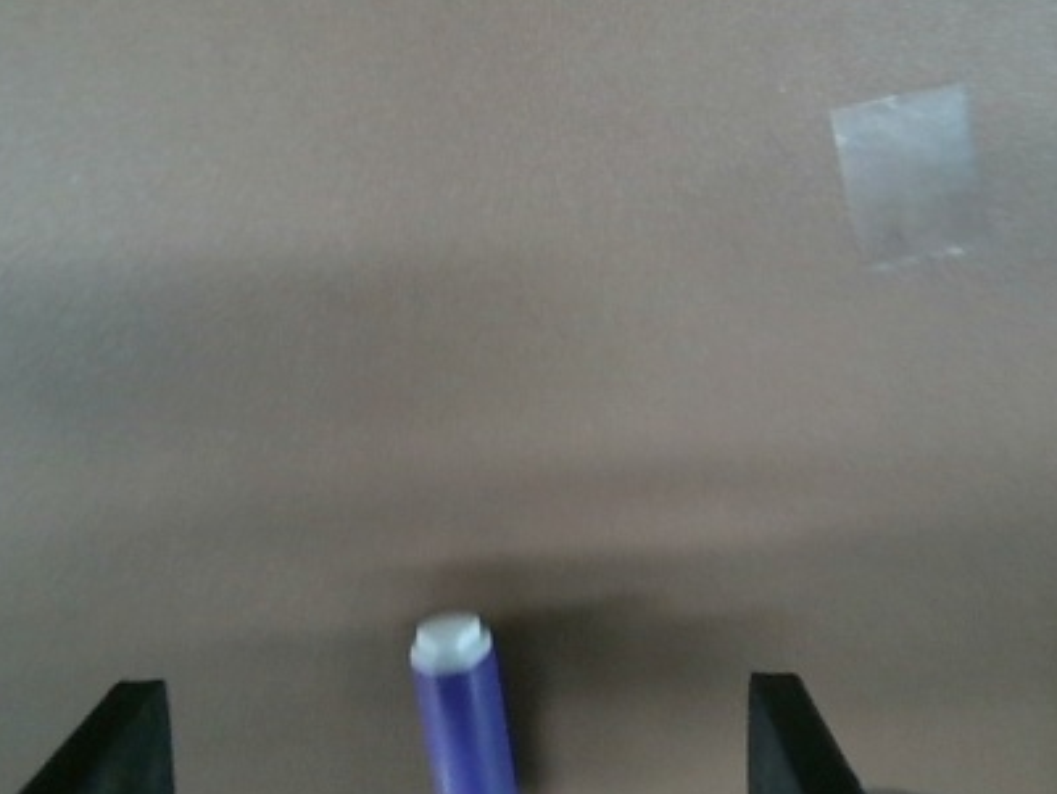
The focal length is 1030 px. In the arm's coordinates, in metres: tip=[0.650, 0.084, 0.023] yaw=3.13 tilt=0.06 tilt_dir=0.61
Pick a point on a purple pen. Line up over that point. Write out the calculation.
Purple pen: at (452, 658)
Where the gripper would land: (481, 622)
Offset right in the image ~ -0.006 m
Offset up in the image ~ -0.005 m
Image right, in the arm's axes = (cos(yaw), sin(yaw)) = (cos(3.13), sin(3.13)) = (-1.000, 0.012)
Image up, in the arm's axes = (-sin(yaw), cos(yaw)) = (-0.012, -1.000)
Move = offset right * image right + offset up * image up = -0.006 * (-1.000, 0.012) + (-0.005) * (-0.012, -1.000) = (0.006, 0.005) m
New position = tip + move = (0.650, 0.084) + (0.006, 0.005) = (0.656, 0.089) m
Distance to move = sqrt(0.006**2 + 0.005**2) = 0.008 m
Lined up already (within 0.02 m)? 0.008 < 0.02, so yes
